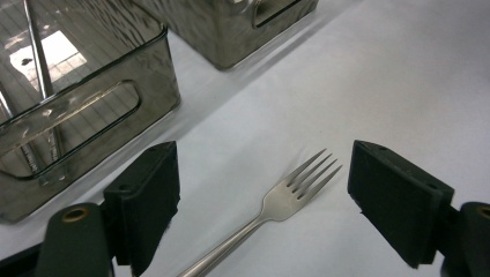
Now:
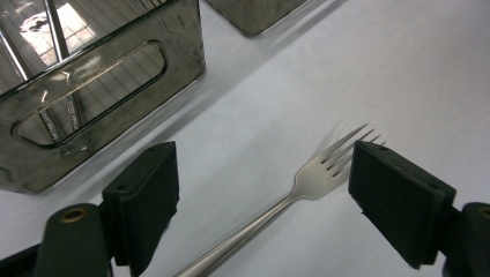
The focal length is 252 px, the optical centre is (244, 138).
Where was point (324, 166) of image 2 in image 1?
[289, 189]
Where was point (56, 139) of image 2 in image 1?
[35, 170]
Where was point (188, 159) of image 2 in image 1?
hidden
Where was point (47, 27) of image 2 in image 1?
[33, 64]
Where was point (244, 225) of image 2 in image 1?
[214, 247]
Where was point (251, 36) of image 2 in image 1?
[224, 69]
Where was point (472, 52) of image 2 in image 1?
[422, 81]
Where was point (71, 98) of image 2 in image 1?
[52, 131]
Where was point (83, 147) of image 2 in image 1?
[61, 177]
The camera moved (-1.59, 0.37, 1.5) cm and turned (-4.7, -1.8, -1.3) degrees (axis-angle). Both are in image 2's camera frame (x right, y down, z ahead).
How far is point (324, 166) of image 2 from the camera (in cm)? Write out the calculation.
Match in image 1: (289, 189)
Lens distortion: small
Corrected for the turn = (289, 189) rotated by (4.7, 1.8, 1.3) degrees = (296, 169)
Parallax in x = 296 − 324 = -28 px
Pixels from centre = 296 − 244 = 52 px
Depth = (focal length × move right − pixels from centre × move ahead) / parallax = (252 × (-1.59) − 52 × 1.5) / (-28) = (-400.68 − 78) / (-28) = -478.68 / (-28) = 17.1 cm
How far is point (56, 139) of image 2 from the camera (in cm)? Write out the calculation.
Match in image 1: (35, 170)
Lens distortion: small
Corrected for the turn = (35, 170) rotated by (4.7, 1.8, 1.3) degrees = (49, 144)
Parallax in x = 49 − 56 = -7 px, too small to triangulate
Estimated depth ≈ 16.5 cm
